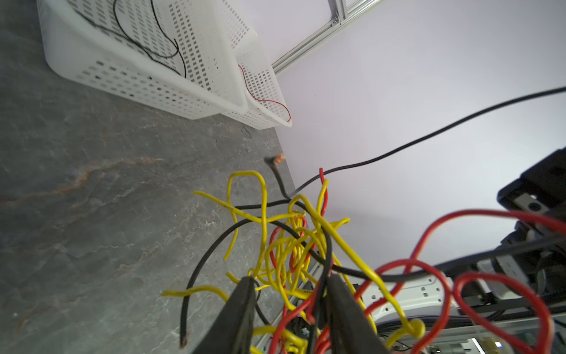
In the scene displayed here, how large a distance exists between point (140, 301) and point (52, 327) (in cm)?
6.3

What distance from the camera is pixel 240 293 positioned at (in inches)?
3.18

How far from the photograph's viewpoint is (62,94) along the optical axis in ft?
0.721

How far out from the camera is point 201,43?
40.4 centimetres

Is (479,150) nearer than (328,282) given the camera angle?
No

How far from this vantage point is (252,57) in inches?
26.49

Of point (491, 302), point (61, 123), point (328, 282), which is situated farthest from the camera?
point (491, 302)

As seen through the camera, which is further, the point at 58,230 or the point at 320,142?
the point at 320,142

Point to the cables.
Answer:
[306,245]

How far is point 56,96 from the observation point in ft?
0.704

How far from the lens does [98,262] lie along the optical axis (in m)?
0.195

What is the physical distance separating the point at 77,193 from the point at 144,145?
0.100 metres

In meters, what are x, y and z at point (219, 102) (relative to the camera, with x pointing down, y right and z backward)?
(-0.100, -0.100, -0.298)

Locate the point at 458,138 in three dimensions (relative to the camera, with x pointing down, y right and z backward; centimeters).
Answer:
(-10.4, 53.5, -62.2)

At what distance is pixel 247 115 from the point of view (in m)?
0.496

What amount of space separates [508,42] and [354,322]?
35.73 inches

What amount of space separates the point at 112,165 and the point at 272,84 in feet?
1.696

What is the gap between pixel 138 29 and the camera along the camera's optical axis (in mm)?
343
